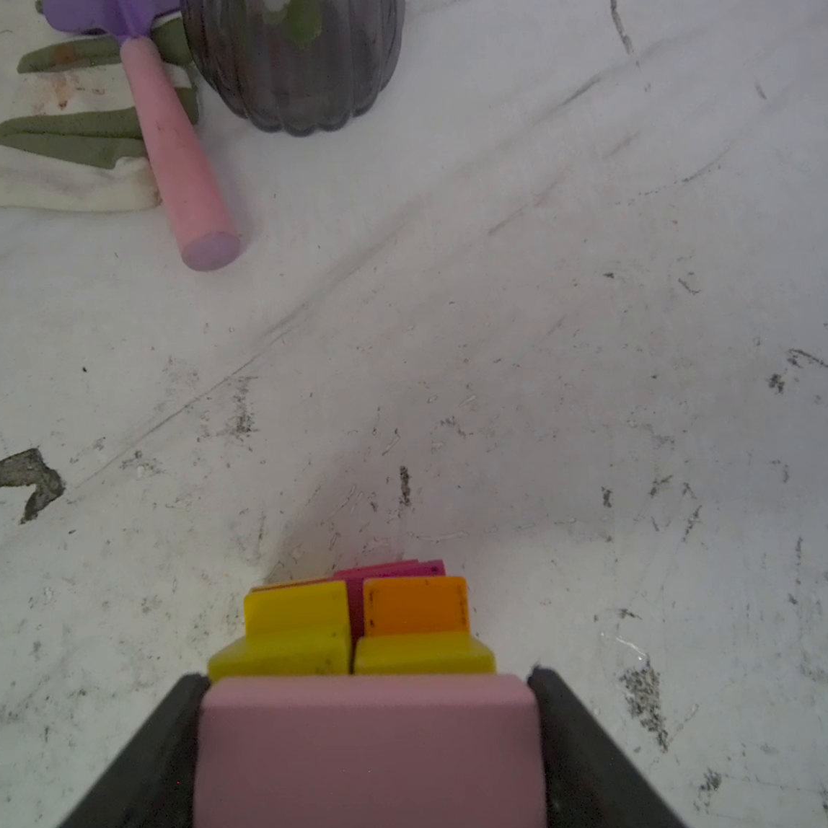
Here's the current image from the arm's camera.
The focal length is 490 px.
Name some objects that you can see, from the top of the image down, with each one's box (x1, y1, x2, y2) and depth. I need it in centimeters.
- pink handled purple utensil: [43, 0, 241, 271], 20.1 cm
- dark glass cup: [182, 0, 405, 136], 20.8 cm
- orange block: [363, 576, 470, 636], 13.4 cm
- yellow block: [244, 581, 350, 638], 13.4 cm
- yellow block: [208, 624, 352, 682], 10.9 cm
- yellow block: [353, 631, 496, 675], 10.9 cm

